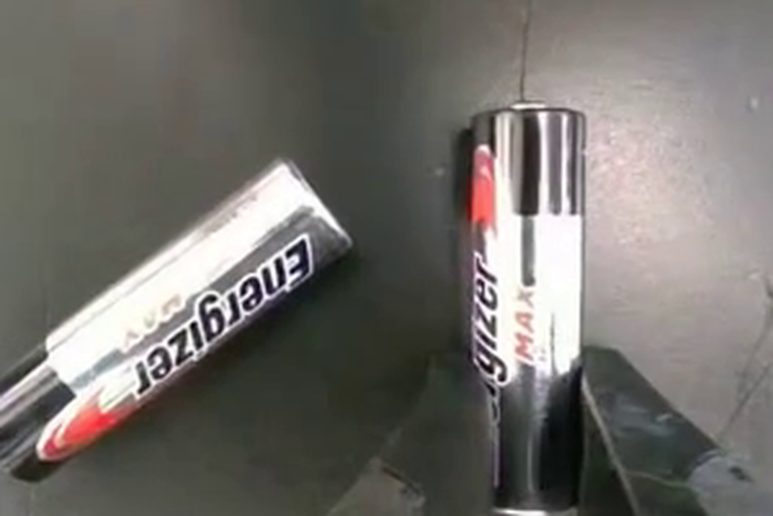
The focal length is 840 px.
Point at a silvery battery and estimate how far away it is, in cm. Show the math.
Pixel: (526, 308)
Endpoints: (516, 514), (525, 104)
Size in the image = √((525 − 516)² + (514 − 104)²) = 410 px
Physical size ≈ 4.7 cm
Depth = focal length × physical size ÷ size in the image = 840 × 4.7 ÷ 410 = 9.6 cm
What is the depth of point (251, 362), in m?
0.11
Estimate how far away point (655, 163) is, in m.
0.11
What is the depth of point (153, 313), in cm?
9.5
